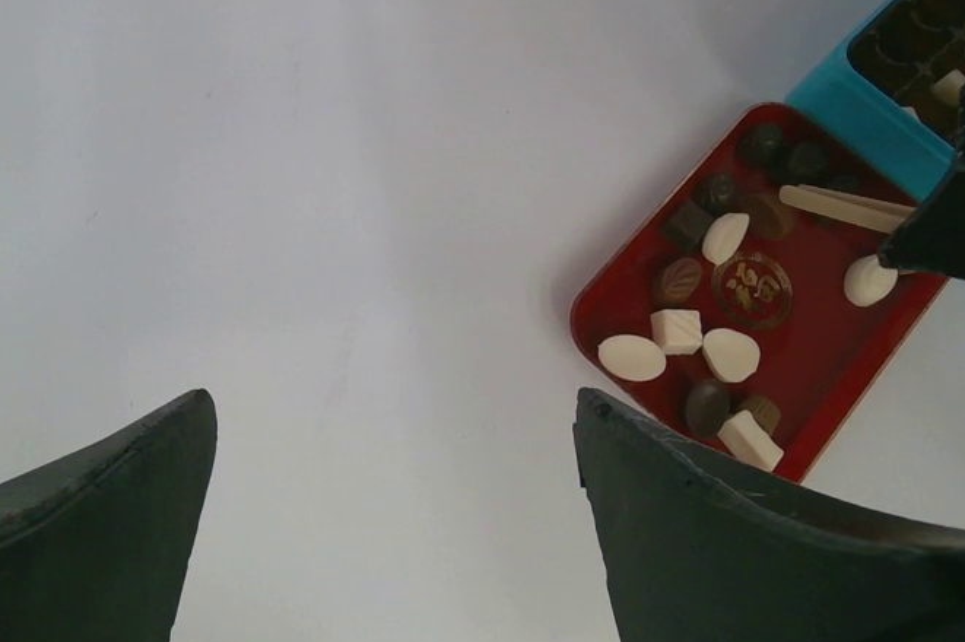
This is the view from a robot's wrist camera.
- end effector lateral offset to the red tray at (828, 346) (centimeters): right by 27.8
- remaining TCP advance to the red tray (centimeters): 16.3
